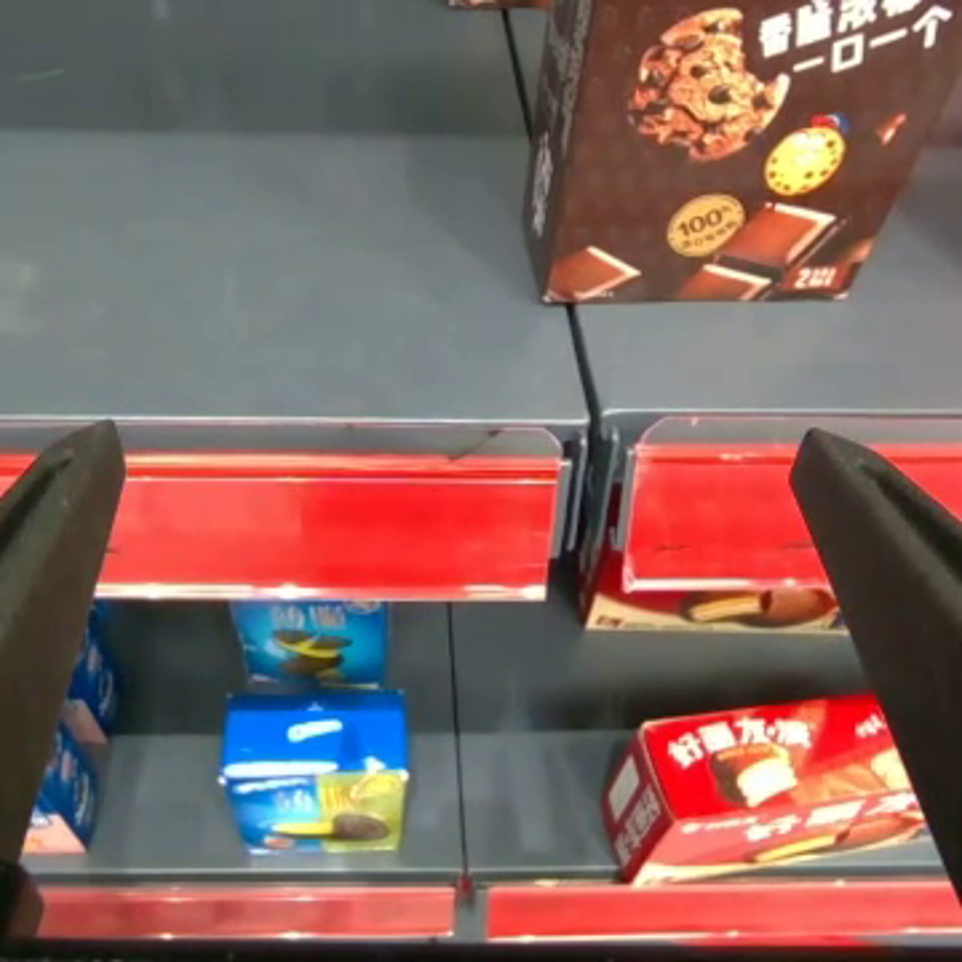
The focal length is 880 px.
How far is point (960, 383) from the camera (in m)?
0.226
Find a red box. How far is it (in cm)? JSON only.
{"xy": [754, 786], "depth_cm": 45.6}
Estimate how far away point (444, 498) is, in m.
0.218
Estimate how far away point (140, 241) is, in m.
0.263
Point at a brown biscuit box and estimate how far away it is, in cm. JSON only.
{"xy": [736, 116], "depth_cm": 20.3}
